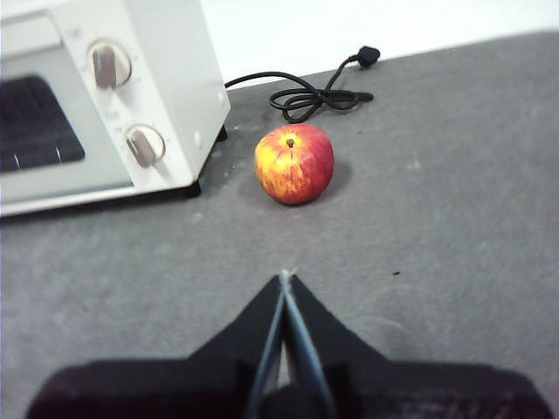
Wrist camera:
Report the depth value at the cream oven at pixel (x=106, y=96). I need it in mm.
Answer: 351
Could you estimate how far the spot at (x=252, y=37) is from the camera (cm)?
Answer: 70.9
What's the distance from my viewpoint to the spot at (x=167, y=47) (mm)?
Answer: 372
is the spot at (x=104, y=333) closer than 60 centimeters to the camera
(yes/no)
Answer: Yes
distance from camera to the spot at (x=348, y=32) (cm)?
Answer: 69.0
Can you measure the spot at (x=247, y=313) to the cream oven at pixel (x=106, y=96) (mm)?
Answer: 320
